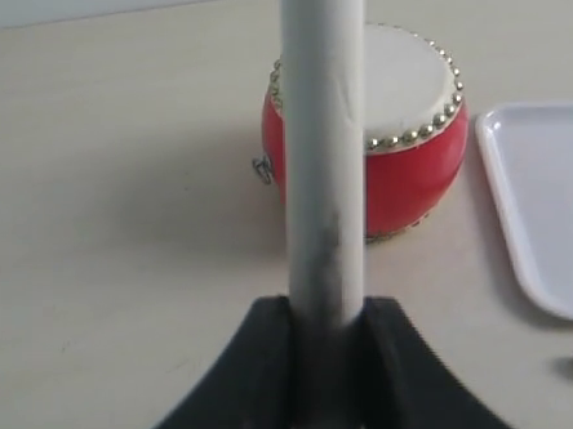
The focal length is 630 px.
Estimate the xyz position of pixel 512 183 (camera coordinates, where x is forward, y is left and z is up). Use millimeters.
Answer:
(467, -169, 23)

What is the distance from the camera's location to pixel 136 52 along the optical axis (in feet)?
1.954

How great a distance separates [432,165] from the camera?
386mm

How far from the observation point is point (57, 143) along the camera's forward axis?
524mm

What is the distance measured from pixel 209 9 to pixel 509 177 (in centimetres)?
34.4

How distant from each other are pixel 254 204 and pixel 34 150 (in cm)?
19.0

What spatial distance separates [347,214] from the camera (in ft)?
0.339

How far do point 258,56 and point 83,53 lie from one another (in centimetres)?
16.4

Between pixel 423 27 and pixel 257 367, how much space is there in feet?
1.836

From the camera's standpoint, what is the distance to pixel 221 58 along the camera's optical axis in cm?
58.3

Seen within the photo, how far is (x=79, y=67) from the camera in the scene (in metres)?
0.584

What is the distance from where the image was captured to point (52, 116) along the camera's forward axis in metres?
0.545

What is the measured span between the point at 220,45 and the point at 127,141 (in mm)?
141

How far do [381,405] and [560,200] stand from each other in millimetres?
410

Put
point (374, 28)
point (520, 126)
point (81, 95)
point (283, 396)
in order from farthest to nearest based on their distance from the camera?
point (81, 95)
point (520, 126)
point (374, 28)
point (283, 396)

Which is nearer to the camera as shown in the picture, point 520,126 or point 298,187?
point 298,187

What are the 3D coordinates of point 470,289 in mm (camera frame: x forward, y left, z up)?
(415, -121, -49)

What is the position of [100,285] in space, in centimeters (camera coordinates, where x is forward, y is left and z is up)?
(43.7, 12.4, -4.7)

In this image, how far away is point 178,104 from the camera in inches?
21.47

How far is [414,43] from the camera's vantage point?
412mm

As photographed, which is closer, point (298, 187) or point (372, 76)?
point (298, 187)

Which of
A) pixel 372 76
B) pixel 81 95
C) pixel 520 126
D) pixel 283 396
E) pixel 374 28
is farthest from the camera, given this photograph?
pixel 81 95

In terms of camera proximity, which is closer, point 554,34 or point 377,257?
point 377,257
